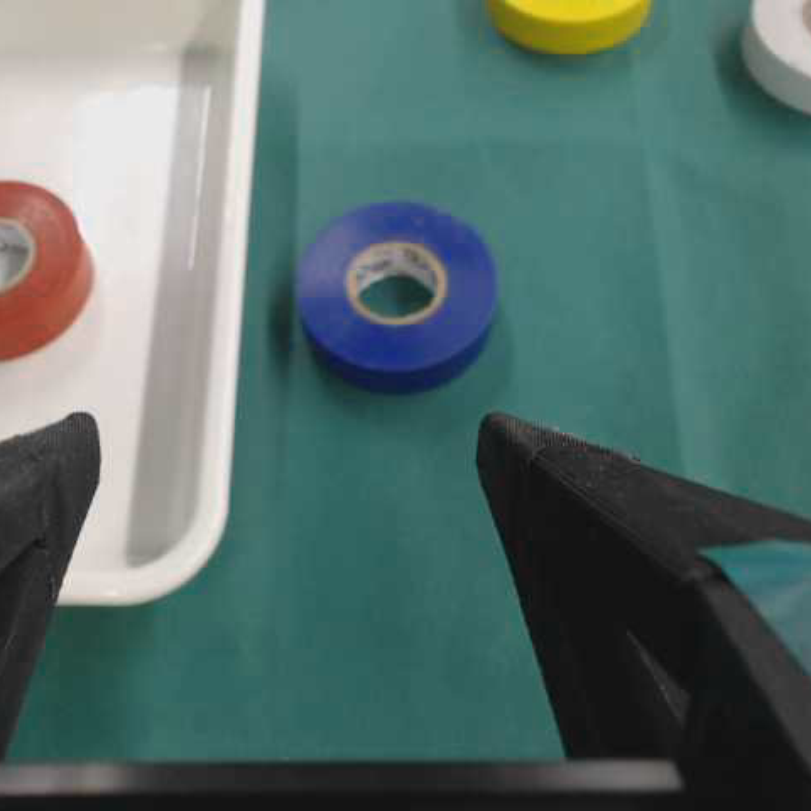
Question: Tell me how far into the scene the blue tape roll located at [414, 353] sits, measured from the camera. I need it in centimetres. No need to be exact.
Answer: 39

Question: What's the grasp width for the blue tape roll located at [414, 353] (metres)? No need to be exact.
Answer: 0.07

